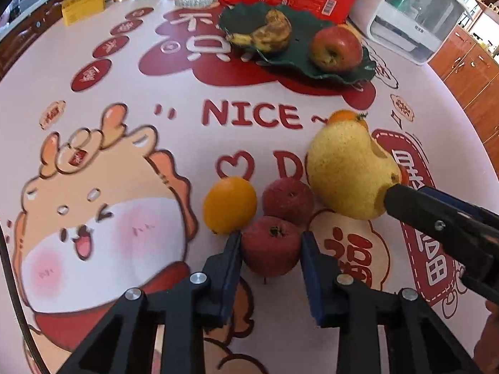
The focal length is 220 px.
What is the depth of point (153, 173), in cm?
14.4
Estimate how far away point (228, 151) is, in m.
0.168
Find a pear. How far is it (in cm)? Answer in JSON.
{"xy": [351, 173], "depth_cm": 12.3}
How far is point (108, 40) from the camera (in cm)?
20.5
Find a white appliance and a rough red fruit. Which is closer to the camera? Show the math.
White appliance: pixel (394, 22), depth ≈ 33.3 cm
Rough red fruit: pixel (272, 240), depth ≈ 10.5 cm
Comparison: 10.5 < 33.3
Closer: rough red fruit
